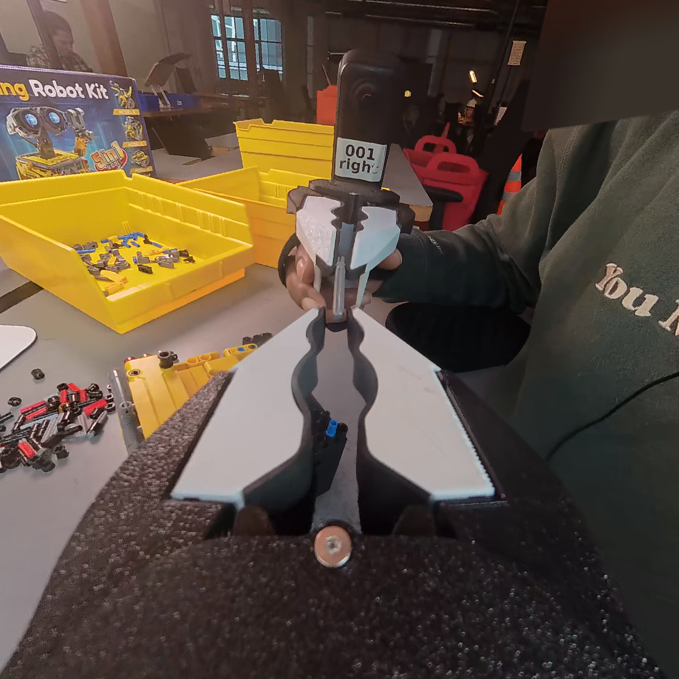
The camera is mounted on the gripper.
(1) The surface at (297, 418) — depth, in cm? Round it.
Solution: I'd estimate 8cm.
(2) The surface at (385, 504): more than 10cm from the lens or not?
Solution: No.
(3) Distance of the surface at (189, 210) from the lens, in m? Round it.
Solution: 0.49m or so.
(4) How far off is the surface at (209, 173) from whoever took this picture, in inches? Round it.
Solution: I'd estimate 30in.
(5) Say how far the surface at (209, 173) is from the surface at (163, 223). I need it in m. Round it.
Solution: Best guess: 0.32m.
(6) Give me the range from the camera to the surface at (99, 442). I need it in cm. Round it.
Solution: About 25cm.
